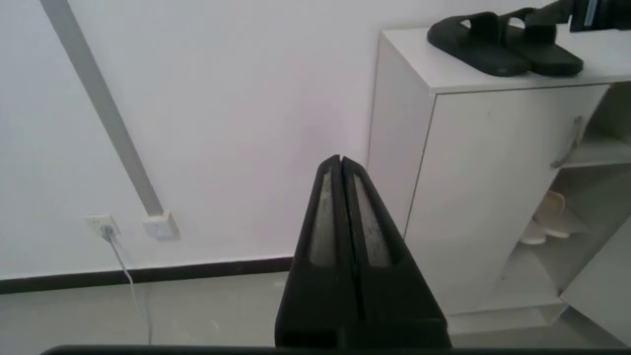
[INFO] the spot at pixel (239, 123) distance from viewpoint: 58.2 centimeters
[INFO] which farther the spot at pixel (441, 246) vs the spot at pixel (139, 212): the spot at pixel (139, 212)
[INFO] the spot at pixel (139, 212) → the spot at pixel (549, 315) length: 97.4 centimeters
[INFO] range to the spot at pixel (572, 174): 63.0 centimeters
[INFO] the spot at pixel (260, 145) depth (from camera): 61.4 centimeters
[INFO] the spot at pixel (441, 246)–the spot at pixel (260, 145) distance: 36.3 centimeters
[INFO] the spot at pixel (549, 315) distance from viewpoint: 75.5 centimeters
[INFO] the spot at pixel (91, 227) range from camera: 70.0 centimeters
